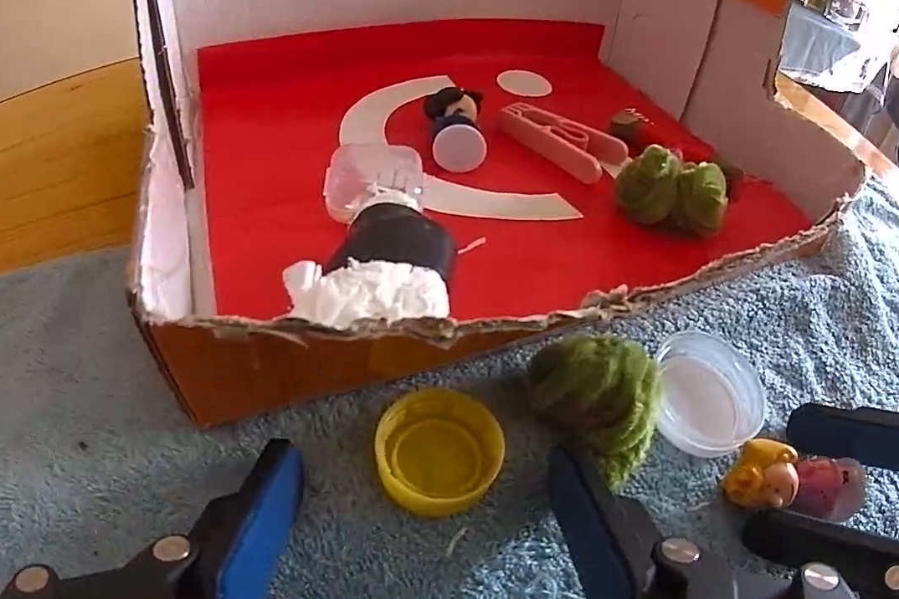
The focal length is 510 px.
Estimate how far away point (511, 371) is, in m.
0.143
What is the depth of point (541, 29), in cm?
27.8
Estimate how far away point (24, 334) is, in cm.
13.7
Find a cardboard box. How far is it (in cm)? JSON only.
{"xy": [273, 367], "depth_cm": 10.4}
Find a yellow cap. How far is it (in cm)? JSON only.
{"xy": [439, 451], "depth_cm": 12.4}
